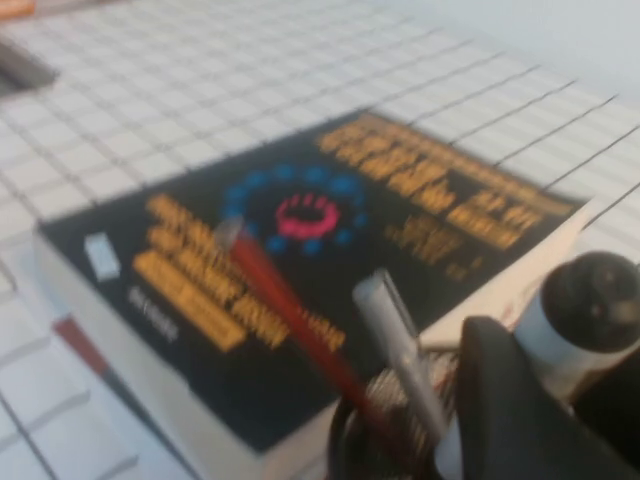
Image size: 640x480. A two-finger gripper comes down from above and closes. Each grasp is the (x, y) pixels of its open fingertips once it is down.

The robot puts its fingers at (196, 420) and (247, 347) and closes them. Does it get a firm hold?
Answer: No

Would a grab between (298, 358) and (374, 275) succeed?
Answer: No

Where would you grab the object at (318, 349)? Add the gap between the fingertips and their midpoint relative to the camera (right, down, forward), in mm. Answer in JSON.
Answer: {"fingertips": [[264, 360], [309, 294]], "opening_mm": 38, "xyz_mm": [-9, 28, 218]}

